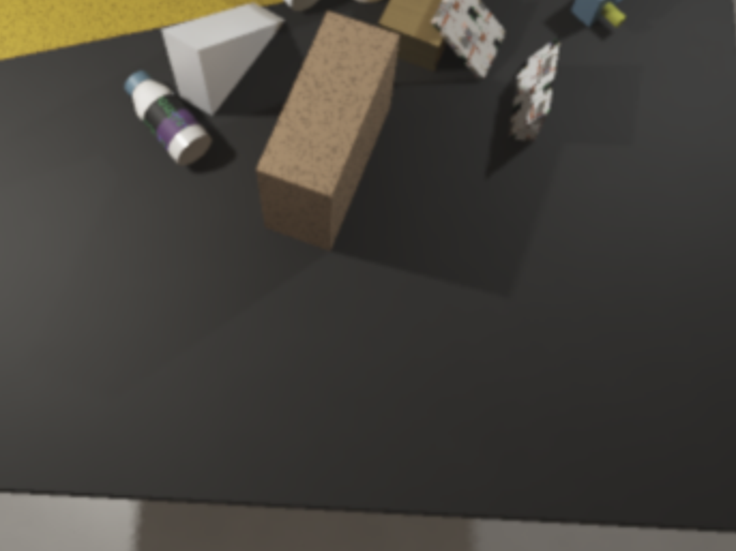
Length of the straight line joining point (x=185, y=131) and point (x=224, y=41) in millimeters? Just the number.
98
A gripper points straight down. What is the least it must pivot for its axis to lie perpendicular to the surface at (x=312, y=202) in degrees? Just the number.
90
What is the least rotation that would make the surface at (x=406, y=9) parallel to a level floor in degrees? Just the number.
0
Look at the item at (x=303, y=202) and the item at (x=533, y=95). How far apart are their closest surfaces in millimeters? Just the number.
130
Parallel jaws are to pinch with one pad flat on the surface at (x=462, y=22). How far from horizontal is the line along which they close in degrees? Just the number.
44
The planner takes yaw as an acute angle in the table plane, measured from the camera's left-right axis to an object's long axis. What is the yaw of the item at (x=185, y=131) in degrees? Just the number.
50
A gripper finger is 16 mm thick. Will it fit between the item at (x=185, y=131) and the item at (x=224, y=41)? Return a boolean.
False
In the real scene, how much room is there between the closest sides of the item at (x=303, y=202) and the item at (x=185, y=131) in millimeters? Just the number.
87
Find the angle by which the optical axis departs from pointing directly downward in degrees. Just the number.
19
